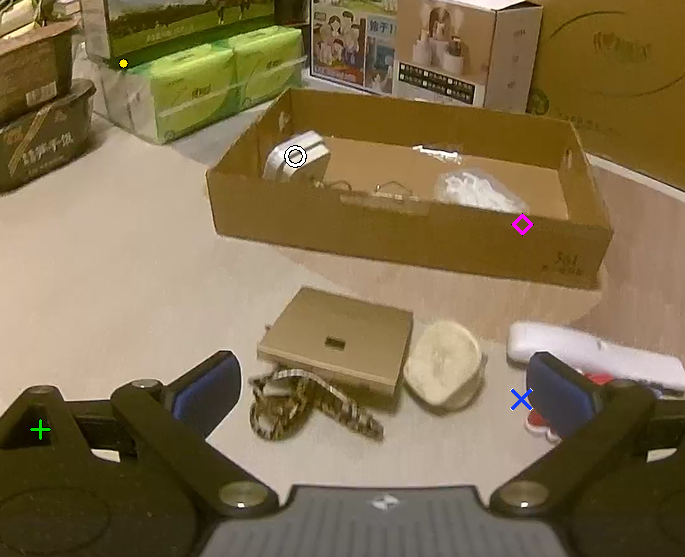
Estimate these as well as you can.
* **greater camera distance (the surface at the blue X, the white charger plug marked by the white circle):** the white charger plug marked by the white circle
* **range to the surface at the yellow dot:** 513 mm
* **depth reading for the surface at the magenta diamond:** 337 mm
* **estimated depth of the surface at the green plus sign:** 81 mm
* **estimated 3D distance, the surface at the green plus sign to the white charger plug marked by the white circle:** 359 mm
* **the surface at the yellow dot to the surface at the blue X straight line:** 571 mm
